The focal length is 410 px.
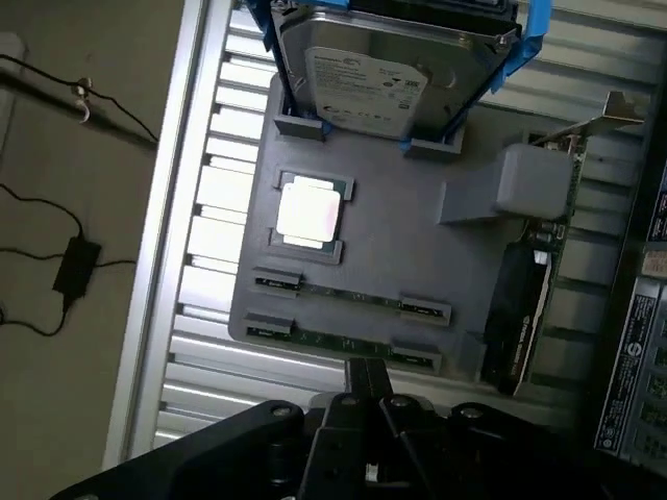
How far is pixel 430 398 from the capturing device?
1.049 ft

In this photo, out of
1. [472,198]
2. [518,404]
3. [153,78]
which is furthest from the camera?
[153,78]

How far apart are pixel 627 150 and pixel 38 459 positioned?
164.1 cm

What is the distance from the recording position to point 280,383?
1.068ft

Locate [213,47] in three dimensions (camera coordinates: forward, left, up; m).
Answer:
(0.317, 0.093, 0.162)

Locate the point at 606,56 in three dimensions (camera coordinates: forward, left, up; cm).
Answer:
(30.9, -20.8, 15.1)

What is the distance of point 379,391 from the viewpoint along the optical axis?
0.125 meters

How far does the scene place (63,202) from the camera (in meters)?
1.208

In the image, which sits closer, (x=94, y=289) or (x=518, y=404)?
(x=518, y=404)

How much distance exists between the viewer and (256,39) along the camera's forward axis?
31.6 cm

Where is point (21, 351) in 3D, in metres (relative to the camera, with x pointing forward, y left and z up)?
(1.241, 0.952, -0.296)

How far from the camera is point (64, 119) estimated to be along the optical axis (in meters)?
1.201

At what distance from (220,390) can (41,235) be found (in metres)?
1.195

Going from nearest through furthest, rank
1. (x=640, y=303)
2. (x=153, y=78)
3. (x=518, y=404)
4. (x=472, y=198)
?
(x=472, y=198)
(x=640, y=303)
(x=518, y=404)
(x=153, y=78)

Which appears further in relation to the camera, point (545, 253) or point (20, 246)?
point (20, 246)

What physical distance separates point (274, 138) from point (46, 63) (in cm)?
130.4

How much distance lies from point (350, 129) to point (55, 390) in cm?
137.3

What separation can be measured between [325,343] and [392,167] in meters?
0.142

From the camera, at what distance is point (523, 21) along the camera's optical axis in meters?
0.309

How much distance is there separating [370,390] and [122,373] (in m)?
0.274

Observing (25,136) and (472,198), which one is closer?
(472,198)

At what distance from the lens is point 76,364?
48.59 inches

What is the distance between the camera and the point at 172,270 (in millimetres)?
323
